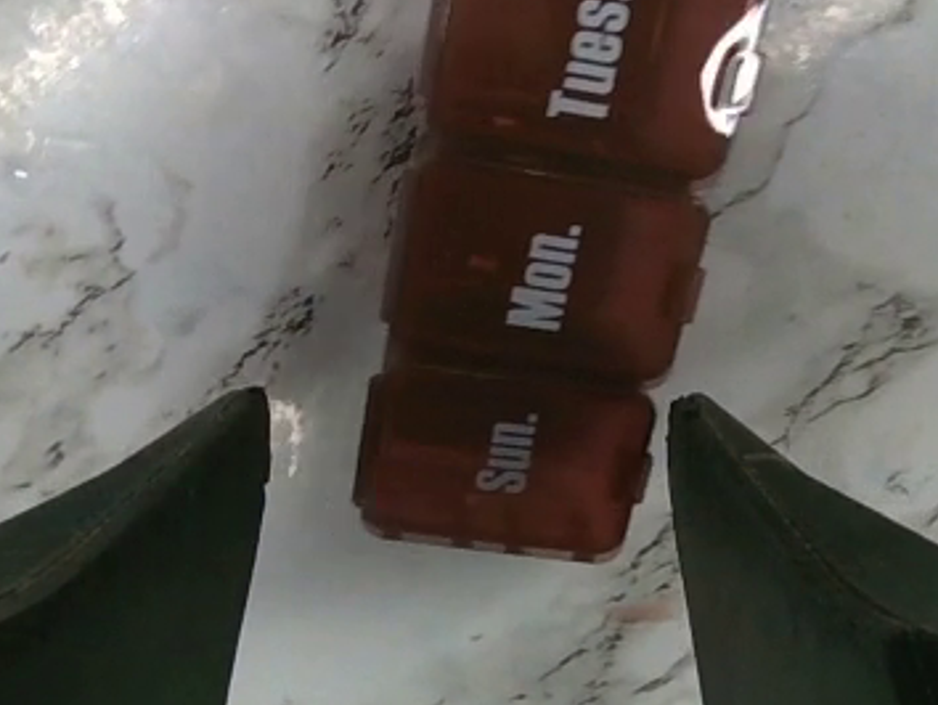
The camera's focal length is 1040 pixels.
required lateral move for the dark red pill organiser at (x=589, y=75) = right
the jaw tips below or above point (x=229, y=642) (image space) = above
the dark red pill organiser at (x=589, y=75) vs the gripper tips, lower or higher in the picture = higher
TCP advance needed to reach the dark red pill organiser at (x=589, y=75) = 0.7 inches
